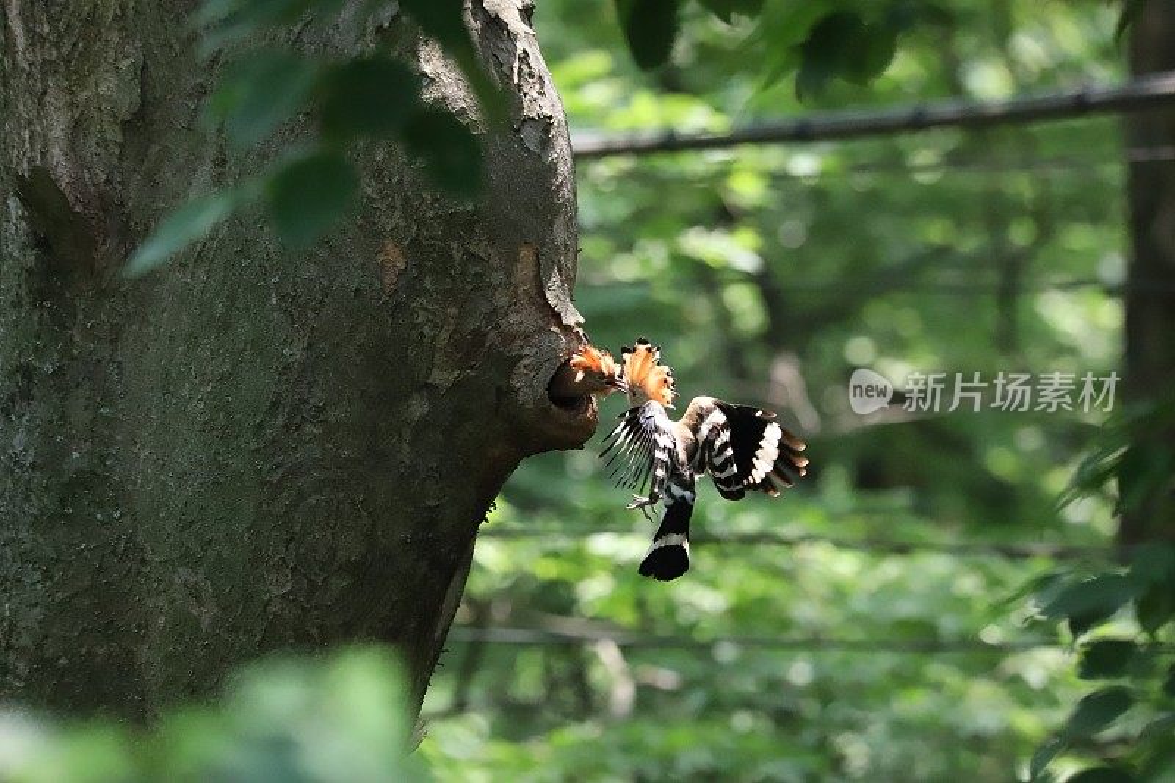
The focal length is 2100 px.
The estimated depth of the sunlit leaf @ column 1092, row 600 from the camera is 2.05 metres.
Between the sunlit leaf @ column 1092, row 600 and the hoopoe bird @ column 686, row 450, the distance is 0.42 metres.
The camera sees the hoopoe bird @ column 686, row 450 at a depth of 2.05 metres.
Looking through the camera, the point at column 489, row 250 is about 1.95 metres away.
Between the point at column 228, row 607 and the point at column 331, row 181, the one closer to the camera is the point at column 331, row 181.
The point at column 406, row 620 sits 2.01 metres from the camera.
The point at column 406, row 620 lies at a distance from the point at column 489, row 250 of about 0.37 metres.
